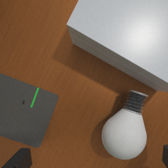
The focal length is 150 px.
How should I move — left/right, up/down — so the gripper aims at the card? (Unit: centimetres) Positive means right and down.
[-8.0, -3.5]
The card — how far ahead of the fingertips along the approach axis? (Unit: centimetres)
2.3
